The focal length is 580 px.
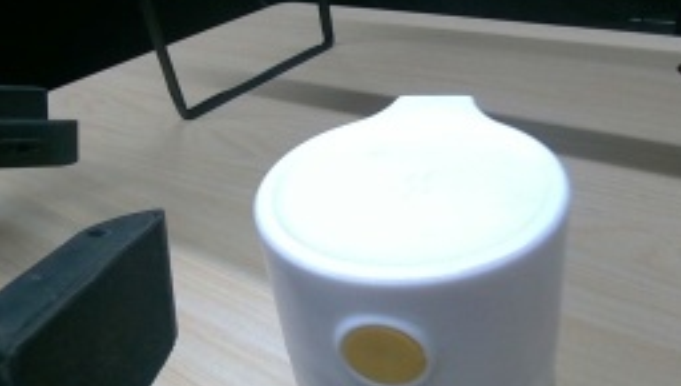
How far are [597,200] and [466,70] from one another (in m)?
0.27

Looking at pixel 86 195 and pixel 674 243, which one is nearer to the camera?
pixel 674 243

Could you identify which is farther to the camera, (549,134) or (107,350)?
(549,134)

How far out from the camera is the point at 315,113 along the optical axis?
1.799 ft

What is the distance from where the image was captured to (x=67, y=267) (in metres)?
0.08

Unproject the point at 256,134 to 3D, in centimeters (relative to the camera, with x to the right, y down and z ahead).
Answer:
(-7.3, -5.2, 52.1)

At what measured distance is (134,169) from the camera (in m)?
0.48

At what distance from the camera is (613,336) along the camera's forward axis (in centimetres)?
28.4

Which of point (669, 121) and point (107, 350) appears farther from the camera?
point (669, 121)

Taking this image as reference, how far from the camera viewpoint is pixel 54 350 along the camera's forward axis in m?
0.07

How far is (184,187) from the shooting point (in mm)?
452

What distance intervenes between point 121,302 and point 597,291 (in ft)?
0.96

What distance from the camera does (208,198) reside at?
43.3 cm

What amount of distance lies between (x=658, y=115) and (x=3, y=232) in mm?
523

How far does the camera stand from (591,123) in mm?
486

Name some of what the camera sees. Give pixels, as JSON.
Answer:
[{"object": "white-capped jar", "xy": [416, 315]}]

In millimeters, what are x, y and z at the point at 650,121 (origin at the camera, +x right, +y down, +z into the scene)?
(270, -62, 481)
